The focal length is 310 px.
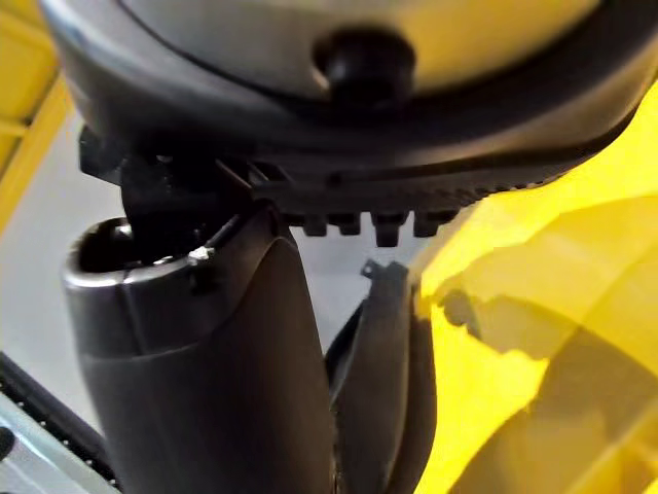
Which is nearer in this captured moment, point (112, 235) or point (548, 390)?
point (112, 235)

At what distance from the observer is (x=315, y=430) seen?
6.2 centimetres

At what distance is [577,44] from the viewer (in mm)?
43

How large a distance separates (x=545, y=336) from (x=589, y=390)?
0.082 feet

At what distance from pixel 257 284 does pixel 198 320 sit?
0.44 inches

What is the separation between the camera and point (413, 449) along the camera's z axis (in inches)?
3.37

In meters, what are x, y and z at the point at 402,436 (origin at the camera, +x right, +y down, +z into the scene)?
(0.019, 0.052, 0.086)

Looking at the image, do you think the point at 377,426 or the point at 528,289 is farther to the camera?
the point at 528,289

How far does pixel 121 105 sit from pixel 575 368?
0.560 ft

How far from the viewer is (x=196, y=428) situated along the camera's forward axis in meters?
0.049

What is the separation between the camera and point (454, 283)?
15.3 centimetres

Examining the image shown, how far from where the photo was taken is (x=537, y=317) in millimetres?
140

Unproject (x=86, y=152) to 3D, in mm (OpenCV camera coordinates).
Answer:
(-47, -18, 58)

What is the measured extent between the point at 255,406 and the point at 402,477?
5.5 centimetres

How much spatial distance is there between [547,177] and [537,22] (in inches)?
1.26

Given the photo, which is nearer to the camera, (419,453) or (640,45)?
(640,45)

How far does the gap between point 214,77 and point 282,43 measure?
12 mm

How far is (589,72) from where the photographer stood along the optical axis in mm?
46

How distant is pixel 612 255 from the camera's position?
122 millimetres

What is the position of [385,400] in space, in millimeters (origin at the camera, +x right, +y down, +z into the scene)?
(14, 41, 86)

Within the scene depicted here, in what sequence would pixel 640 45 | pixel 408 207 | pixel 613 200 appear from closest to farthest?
pixel 640 45 → pixel 408 207 → pixel 613 200

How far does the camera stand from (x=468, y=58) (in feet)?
0.146

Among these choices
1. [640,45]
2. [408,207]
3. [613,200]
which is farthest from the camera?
[613,200]
